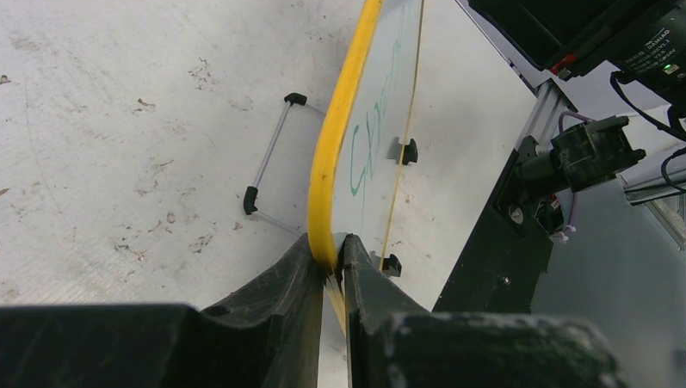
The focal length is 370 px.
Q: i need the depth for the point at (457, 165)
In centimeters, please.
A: 52.4 centimeters
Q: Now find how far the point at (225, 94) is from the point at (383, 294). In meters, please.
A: 0.344 meters
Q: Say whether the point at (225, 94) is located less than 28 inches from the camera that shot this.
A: Yes
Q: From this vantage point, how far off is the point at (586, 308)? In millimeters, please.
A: 565 millimeters
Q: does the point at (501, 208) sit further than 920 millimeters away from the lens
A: No
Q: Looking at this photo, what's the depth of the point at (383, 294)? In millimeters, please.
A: 85 millimeters
